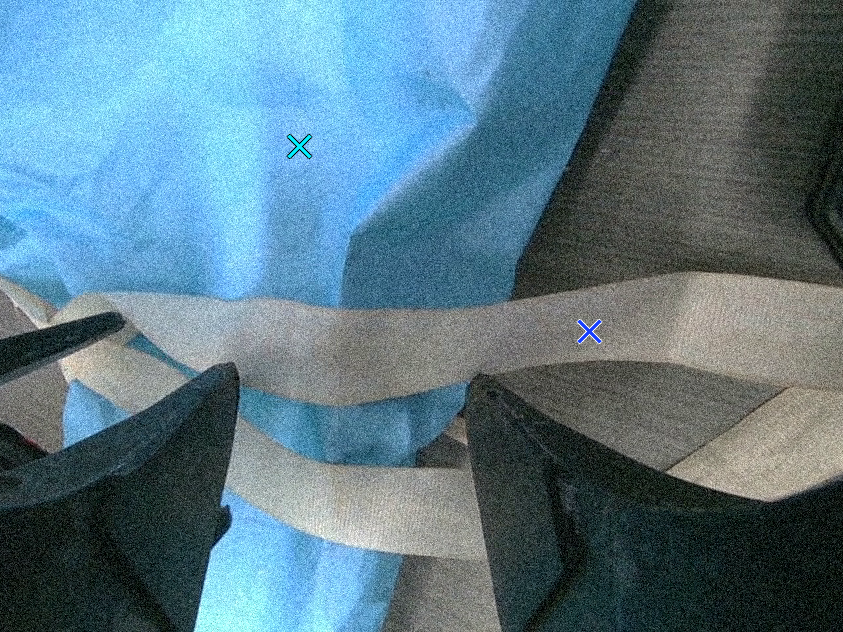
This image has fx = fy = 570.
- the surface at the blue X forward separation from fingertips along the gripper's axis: 13 mm.
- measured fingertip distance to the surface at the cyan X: 64 mm.
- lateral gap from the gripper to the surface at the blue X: 65 mm to the right.
